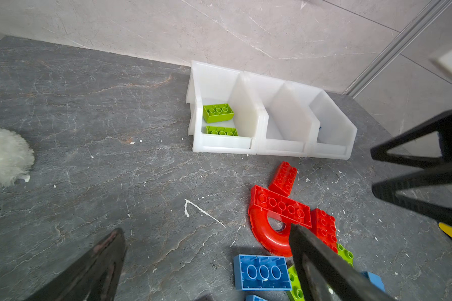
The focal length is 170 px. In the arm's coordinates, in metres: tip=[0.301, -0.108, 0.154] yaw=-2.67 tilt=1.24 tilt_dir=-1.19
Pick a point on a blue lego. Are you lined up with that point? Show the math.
Blue lego: at (261, 272)
Spot straight below the gripper: (177, 280)
Error right in the image: about 0.101 m
Error up in the image: about 0.008 m
Image right, in the arm's axes = (cos(yaw), sin(yaw)) = (cos(-2.67), sin(-2.67)) = (-0.891, -0.454)
Image up, in the arm's axes = (-sin(yaw), cos(yaw)) = (0.454, -0.891)
Move = error right * image right + error up * image up = 0.101 * (-0.891, -0.454) + 0.008 * (0.454, -0.891) = (-0.086, -0.053) m
Target = tip + move = (0.301, -0.108) + (-0.086, -0.053) = (0.215, -0.161) m
Length of the move = sqrt((-0.086)^2 + (-0.053)^2) = 0.101 m
Lined up (within 0.02 m)? 0.101 >= 0.02, so no
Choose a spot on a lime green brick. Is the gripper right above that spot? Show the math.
Lime green brick: at (219, 112)
Spot straight below the gripper: (177, 280)
Error right in the image: about 0.053 m
Error up in the image: about 0.262 m
Image right, in the arm's axes = (cos(yaw), sin(yaw)) = (cos(-2.67), sin(-2.67)) = (-0.891, -0.454)
Image up, in the arm's axes = (-sin(yaw), cos(yaw)) = (0.454, -0.891)
Move = error right * image right + error up * image up = 0.053 * (-0.891, -0.454) + 0.262 * (0.454, -0.891) = (0.072, -0.258) m
Target = tip + move = (0.301, -0.108) + (0.072, -0.258) = (0.373, -0.366) m
Length of the move = sqrt(0.072^2 + (-0.258)^2) = 0.268 m
Lined up (within 0.02 m)? 0.268 >= 0.02, so no
